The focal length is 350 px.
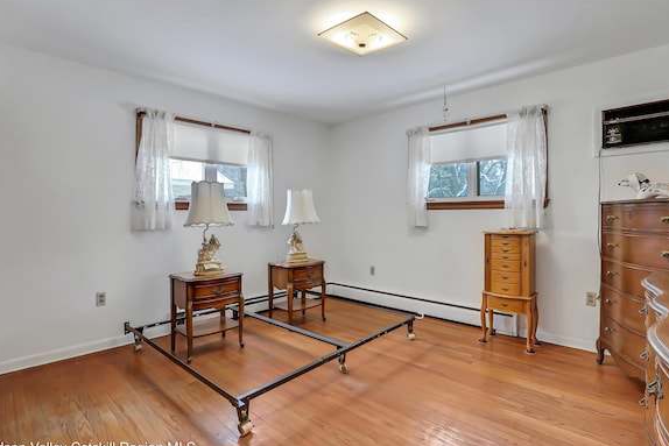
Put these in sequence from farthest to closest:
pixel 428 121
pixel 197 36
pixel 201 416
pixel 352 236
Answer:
pixel 352 236, pixel 428 121, pixel 197 36, pixel 201 416

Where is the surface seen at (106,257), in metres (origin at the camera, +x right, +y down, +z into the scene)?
(-1.96, 0.30, 3.09)

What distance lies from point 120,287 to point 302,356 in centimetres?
174

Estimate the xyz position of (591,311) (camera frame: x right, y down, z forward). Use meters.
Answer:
(2.16, 0.74, 2.82)

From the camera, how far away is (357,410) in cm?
206

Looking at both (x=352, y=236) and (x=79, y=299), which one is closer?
(x=79, y=299)

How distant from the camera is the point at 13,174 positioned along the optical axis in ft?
8.76

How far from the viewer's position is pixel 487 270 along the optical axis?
3.06 meters

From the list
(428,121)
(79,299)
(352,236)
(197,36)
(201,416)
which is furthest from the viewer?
(352,236)

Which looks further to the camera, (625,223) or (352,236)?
(352,236)

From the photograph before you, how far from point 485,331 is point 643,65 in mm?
2452

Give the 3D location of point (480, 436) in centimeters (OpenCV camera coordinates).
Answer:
(77, 112, 180)

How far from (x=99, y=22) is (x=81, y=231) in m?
1.61

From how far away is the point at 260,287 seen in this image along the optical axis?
4.15 m

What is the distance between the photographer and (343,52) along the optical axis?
2.70m

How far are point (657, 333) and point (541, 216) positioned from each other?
7.95 feet

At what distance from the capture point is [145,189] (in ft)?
10.6

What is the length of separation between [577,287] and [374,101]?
269cm

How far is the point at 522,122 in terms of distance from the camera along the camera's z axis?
10.2 ft

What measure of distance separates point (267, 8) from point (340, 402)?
2.46 meters

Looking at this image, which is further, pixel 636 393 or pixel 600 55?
pixel 600 55

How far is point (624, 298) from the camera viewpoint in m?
2.20

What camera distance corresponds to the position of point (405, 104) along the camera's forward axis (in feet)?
12.9
